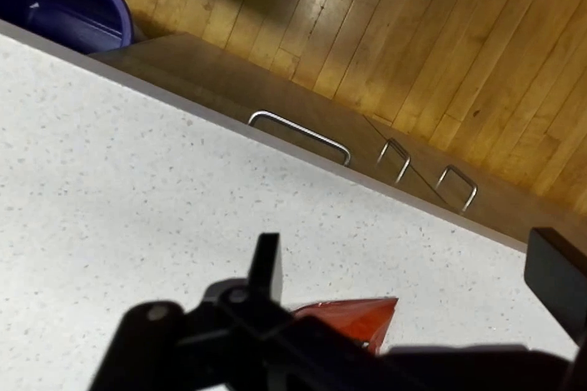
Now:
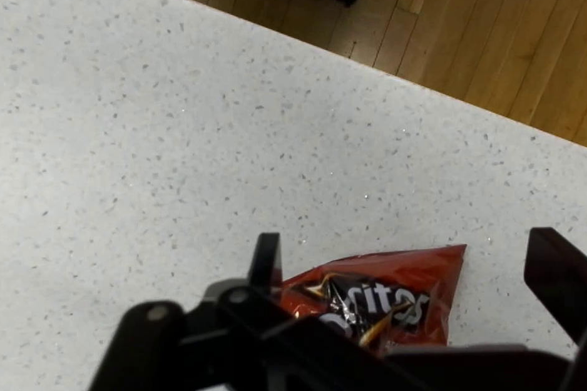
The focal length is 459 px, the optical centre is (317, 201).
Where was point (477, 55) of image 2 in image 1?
[436, 33]
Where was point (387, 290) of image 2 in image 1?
hidden
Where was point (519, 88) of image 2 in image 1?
[470, 68]
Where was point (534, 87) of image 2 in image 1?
[483, 69]
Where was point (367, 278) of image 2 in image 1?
hidden
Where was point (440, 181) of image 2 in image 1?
[385, 256]
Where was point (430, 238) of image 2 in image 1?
[373, 292]
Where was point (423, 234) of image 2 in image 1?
[369, 290]
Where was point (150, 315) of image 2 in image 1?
on the gripper
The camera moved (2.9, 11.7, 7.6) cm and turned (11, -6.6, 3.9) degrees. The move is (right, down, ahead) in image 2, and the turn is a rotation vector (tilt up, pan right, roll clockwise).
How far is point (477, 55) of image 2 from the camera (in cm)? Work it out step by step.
Same point in image 1: (436, 33)
Lens distortion: small
Without the rotation = (436, 33) rotated by (-11, 6.6, -3.9) degrees = (478, 114)
Shift in y = 114 - 55 = 59 px
Pixels from centre = 114 - 201 = -87 px
Depth = (focal length * move down - pixels from centre * move ahead) / shift = (459 * 11.7 - (-87) * 7.6) / 59 = (5370.3 - (-661.2)) / 59 = 6031.5 / 59 = 102.2 cm
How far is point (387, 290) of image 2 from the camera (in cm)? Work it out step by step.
Same point in image 1: hidden, so can't triangulate
Depth by eye ~ 21.9 cm
